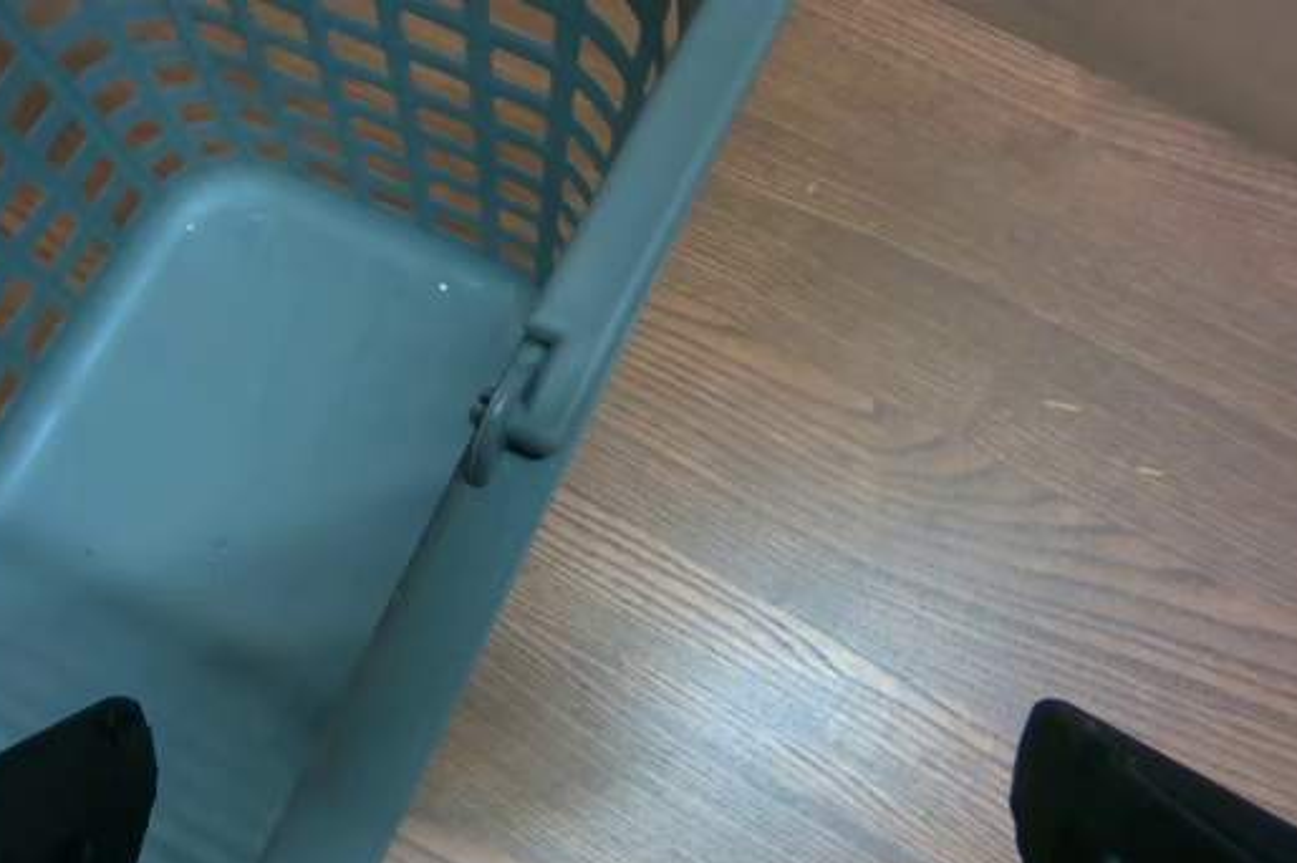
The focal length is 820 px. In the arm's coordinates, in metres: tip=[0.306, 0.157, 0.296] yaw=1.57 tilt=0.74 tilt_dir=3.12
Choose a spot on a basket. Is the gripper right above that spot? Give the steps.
Basket: at (213, 253)
Spot straight below the gripper: (554, 707)
Error right in the image ~ -0.179 m
Error up in the image ~ 0.220 m
Image right, in the arm's axes = (cos(yaw), sin(yaw)) = (cos(1.57), sin(1.57)) = (0.001, 1.000)
Image up, in the arm's axes = (-sin(yaw), cos(yaw)) = (-1.000, 0.001)
Move = error right * image right + error up * image up = -0.179 * (0.001, 1.000) + 0.220 * (-1.000, 0.001) = (-0.220, -0.179) m
New position = tip + move = (0.306, 0.157) + (-0.220, -0.179) = (0.086, -0.022) m
Distance to move = sqrt((-0.220)**2 + (-0.179)**2) = 0.284 m
Lined up (within 0.02 m)? 0.284 >= 0.02, so no
